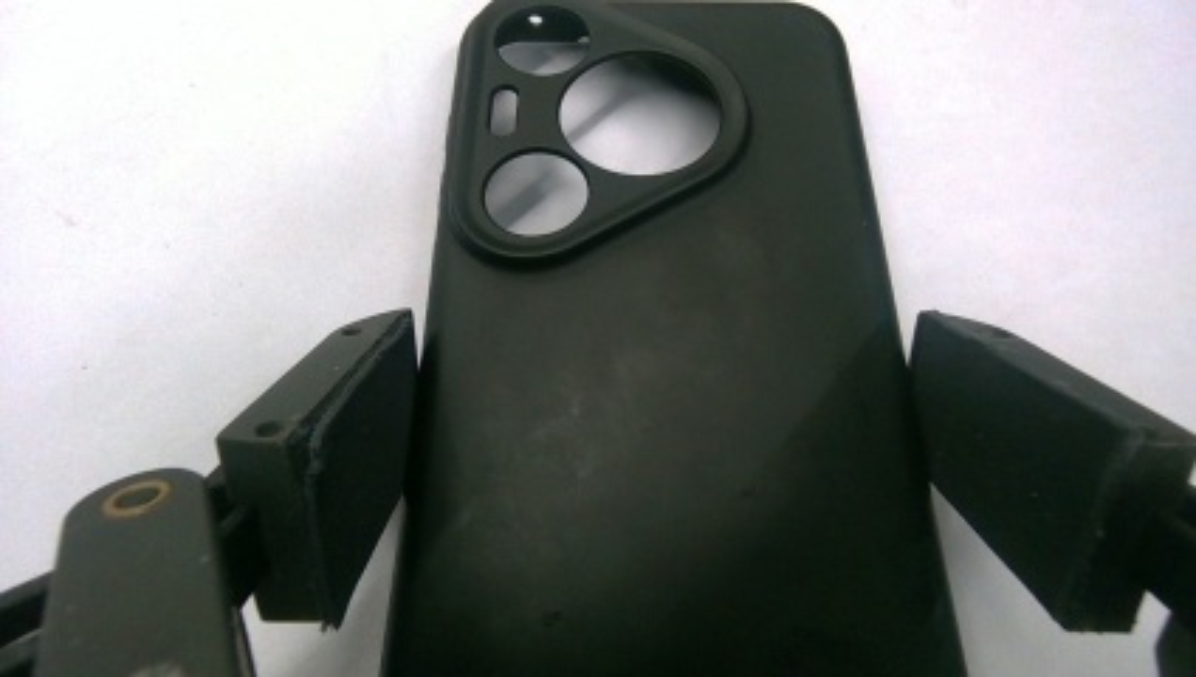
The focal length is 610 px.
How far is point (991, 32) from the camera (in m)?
0.135
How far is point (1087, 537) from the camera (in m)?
0.061
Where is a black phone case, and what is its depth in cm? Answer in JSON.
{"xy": [669, 526], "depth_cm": 7.8}
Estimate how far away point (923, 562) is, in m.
0.075
